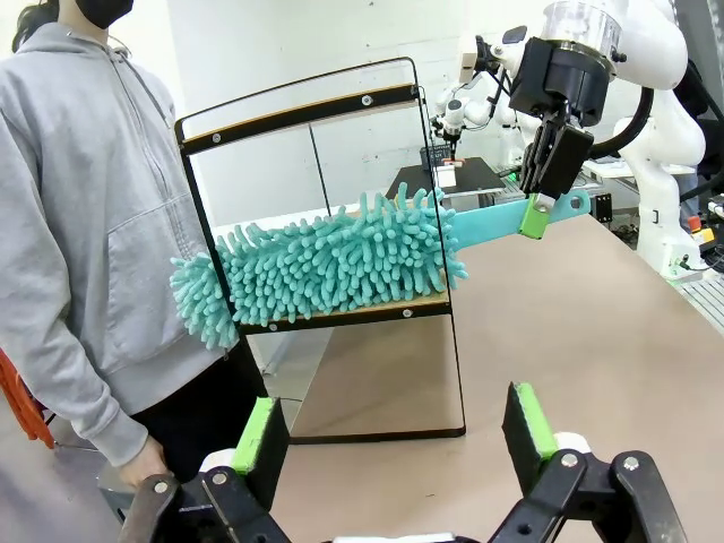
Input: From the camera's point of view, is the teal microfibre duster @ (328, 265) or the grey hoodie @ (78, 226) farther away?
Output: the grey hoodie
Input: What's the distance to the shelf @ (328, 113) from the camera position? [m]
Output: 0.296 meters
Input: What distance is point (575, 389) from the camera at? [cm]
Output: 42.2 centimeters
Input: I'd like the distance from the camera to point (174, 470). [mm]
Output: 571 millimeters
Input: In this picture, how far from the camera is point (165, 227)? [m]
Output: 0.545 meters
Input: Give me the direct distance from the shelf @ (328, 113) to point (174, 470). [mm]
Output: 589 millimeters
